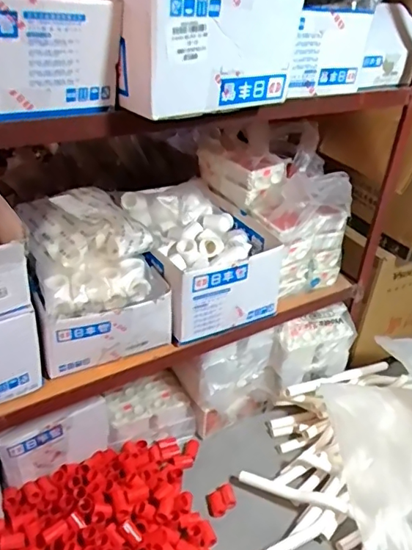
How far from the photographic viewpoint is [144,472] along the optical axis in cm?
95.6

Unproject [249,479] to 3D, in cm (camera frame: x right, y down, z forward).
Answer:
(8.4, 39.4, 98.1)

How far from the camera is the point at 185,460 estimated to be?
101.8 cm

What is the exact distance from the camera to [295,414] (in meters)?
1.14

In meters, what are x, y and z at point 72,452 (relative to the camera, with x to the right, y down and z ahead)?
(-0.245, 0.327, 0.943)

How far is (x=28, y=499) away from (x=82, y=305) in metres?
0.41

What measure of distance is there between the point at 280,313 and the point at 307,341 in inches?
4.80

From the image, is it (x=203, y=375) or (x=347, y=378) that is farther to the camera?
(x=347, y=378)

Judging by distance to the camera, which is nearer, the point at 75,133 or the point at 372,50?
the point at 75,133

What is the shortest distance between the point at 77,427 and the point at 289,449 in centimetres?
43.5

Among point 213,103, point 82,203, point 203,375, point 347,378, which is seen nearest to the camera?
point 213,103

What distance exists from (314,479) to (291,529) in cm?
11.6

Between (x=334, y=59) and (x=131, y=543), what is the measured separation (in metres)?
0.82

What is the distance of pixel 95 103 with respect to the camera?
55.6 centimetres

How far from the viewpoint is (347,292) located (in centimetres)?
103.9

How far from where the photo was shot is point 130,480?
918mm

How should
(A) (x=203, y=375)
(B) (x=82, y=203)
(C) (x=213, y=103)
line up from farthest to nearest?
(A) (x=203, y=375)
(B) (x=82, y=203)
(C) (x=213, y=103)

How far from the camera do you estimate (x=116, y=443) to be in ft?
3.30

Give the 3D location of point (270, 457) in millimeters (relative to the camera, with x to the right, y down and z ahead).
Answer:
(132, 373, 1039)

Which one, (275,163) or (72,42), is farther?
(275,163)

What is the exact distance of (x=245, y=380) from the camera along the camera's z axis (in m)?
1.04

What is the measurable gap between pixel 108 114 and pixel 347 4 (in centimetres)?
38.7

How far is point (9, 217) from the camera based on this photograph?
0.80 meters
